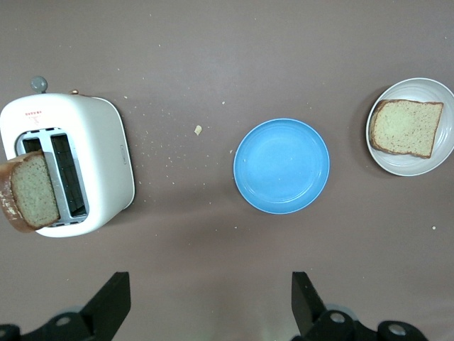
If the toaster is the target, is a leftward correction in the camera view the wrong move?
no
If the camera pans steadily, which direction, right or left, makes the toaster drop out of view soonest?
right
